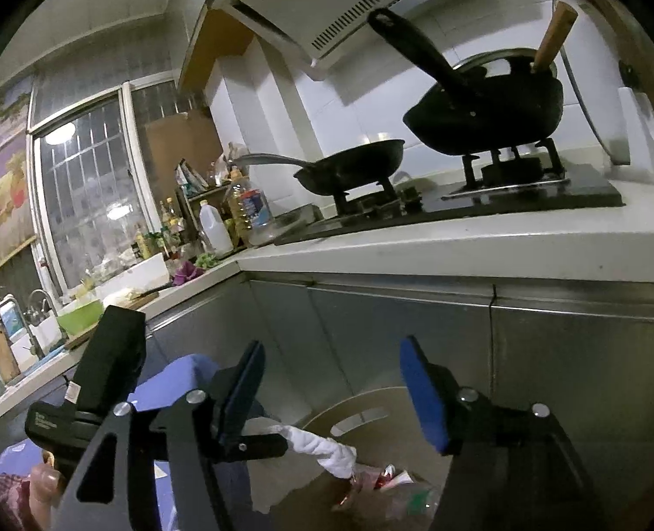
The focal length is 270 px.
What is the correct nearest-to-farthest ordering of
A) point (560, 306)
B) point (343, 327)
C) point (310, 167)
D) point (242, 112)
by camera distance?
point (560, 306) → point (343, 327) → point (310, 167) → point (242, 112)

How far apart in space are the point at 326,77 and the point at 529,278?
1.052 metres

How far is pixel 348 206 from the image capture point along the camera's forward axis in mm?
671

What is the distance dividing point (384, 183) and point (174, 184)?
116.1 cm

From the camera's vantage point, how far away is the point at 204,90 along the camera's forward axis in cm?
120.8

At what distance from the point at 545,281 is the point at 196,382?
501 millimetres

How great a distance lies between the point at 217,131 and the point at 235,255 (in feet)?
2.643

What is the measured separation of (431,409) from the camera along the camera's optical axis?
7.9 centimetres

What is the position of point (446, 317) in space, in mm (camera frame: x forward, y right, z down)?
(283, 139, 59)

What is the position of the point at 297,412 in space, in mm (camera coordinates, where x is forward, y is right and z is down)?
(969, -125, 599)

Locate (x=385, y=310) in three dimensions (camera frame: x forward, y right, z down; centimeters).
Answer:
(36.6, 8.3, 6.3)

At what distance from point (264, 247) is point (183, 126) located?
3.584 ft

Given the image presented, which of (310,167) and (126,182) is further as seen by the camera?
(126,182)

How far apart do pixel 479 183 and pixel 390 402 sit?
0.404m

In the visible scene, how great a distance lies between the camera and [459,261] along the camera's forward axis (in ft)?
0.778

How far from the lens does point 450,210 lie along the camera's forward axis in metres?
0.317

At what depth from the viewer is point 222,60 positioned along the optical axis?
0.983 metres

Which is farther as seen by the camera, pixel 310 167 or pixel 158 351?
pixel 158 351

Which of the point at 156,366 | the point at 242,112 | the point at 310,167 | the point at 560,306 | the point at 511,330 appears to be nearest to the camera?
the point at 560,306

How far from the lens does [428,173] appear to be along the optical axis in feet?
2.543

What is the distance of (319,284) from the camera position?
1.634 feet

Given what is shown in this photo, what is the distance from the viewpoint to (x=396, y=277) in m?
0.334

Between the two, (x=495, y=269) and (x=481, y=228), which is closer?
(x=495, y=269)
